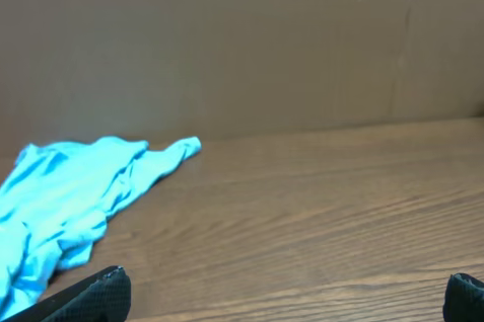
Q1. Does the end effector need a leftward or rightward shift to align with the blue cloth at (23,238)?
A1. left

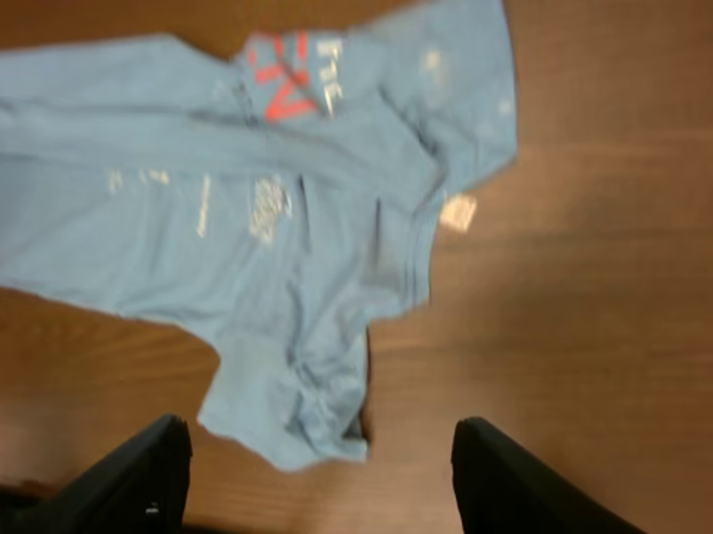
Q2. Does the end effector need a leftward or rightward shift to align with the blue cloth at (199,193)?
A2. left

